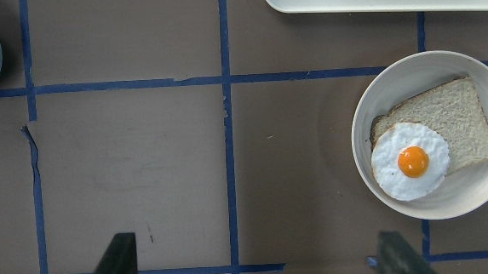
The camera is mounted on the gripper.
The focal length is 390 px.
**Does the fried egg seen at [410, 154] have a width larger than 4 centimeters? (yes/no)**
Yes

